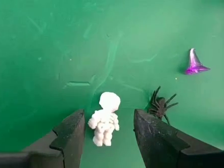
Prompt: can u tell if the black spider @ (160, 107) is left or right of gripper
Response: right

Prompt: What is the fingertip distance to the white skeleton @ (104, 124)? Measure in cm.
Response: 0.8

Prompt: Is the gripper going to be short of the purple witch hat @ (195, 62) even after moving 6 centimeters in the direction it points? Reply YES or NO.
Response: NO

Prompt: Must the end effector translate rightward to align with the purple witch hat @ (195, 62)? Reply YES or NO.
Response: YES

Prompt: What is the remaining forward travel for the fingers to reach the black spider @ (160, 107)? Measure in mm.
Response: 24

